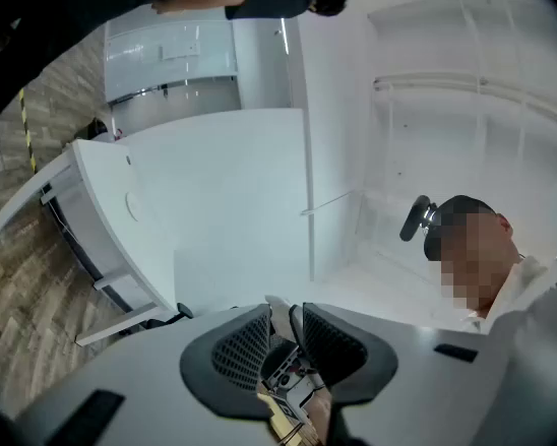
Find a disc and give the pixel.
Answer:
[132, 206]

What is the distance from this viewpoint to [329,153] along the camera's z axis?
1.523m

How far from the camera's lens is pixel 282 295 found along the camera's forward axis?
6.722 feet

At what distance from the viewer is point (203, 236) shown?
120.4cm

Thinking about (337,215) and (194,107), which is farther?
(194,107)

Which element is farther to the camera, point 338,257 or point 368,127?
point 338,257

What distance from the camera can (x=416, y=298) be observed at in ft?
6.178

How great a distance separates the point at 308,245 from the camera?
194.7 centimetres

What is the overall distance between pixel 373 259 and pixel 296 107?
2.558 m

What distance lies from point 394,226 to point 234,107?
11.992 ft

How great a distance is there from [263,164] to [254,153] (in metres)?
0.118

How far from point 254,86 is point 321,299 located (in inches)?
156.93

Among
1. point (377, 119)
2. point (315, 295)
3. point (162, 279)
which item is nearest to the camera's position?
point (162, 279)

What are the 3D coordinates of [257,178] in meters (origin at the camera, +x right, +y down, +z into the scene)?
(-0.180, -0.382, 1.277)

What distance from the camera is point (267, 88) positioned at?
2481mm

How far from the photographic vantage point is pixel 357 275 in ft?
8.123

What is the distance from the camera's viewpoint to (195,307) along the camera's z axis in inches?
54.09

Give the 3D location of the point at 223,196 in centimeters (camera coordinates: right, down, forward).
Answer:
(-44.1, -21.0, 118.0)
